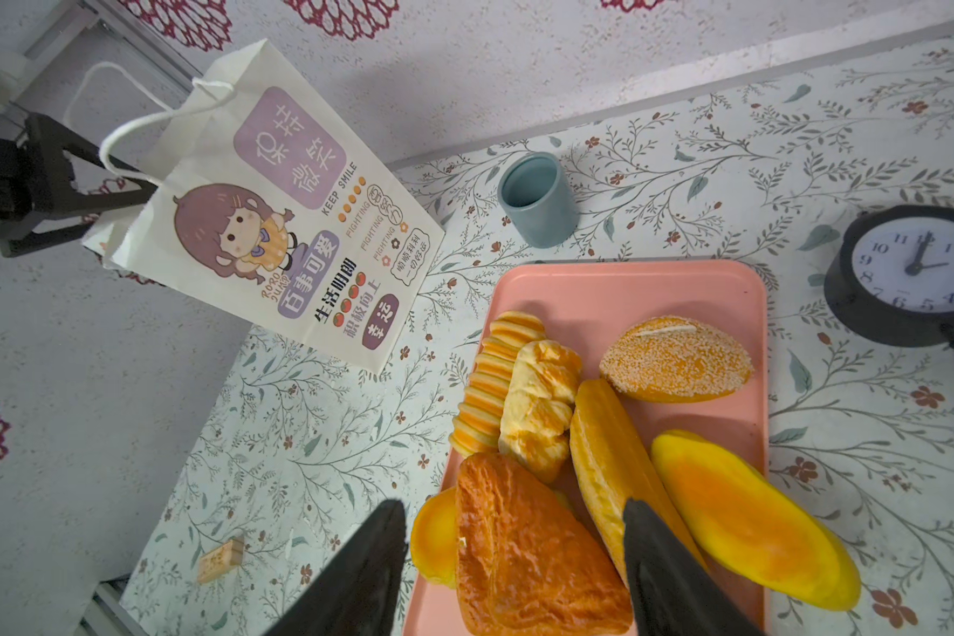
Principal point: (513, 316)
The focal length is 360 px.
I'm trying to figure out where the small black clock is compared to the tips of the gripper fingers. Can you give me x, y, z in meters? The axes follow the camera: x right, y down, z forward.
(0.285, -0.081, 0.155)
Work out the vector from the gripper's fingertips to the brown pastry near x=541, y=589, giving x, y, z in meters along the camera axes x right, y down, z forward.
(0.018, 0.108, 0.129)
